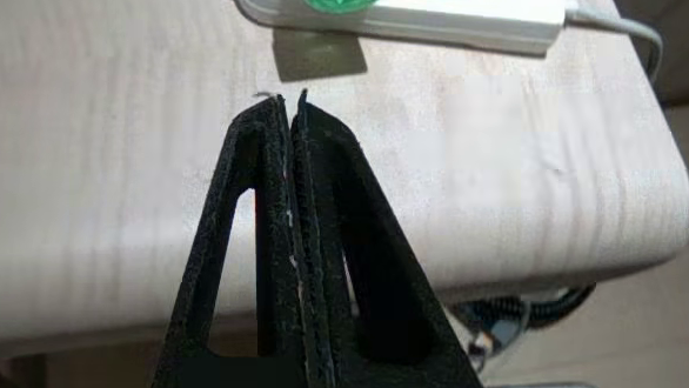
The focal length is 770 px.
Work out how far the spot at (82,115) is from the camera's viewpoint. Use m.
About 0.37 meters
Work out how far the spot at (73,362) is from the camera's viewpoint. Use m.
About 1.07 meters
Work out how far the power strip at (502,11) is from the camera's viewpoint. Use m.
About 0.40 meters
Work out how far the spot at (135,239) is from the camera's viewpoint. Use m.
About 0.35 meters
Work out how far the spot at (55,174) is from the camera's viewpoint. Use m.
About 0.36 meters
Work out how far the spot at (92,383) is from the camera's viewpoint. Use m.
About 1.08 meters
